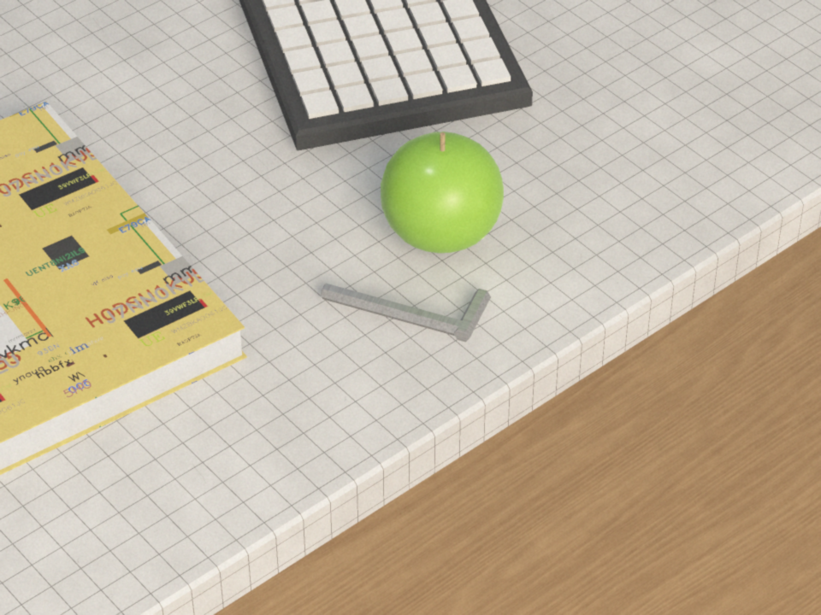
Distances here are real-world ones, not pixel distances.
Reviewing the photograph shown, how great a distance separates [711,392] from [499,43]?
3.257ft

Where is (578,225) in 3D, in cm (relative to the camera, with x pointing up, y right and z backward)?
(4.2, 8.5, -116.2)

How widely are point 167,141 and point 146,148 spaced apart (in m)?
0.01

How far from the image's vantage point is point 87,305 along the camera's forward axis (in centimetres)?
109.2

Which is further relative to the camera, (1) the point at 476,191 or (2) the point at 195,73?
(2) the point at 195,73

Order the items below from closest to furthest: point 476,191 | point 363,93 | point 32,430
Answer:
point 32,430, point 476,191, point 363,93

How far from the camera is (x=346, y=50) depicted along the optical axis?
123.4cm

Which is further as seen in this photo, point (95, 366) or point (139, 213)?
point (139, 213)

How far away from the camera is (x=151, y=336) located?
1077 millimetres

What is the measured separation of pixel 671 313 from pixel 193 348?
0.24 meters

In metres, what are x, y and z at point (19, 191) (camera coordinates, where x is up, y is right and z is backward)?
(0.058, -0.197, -1.149)

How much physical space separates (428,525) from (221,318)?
1004 millimetres

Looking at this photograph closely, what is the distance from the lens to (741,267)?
1.17 meters

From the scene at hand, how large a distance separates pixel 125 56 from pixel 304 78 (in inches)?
4.29

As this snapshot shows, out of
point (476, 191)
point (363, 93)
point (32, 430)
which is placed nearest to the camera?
point (32, 430)

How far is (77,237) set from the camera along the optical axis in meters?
1.12

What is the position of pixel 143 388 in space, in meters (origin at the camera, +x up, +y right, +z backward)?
(-0.038, -0.125, -1.069)

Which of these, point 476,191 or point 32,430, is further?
point 476,191

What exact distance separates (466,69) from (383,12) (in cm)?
6.7

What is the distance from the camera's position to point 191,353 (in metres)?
1.07

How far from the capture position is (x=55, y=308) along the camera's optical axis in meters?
1.09

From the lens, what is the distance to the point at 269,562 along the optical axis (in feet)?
3.38

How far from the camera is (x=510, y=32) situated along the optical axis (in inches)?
50.08
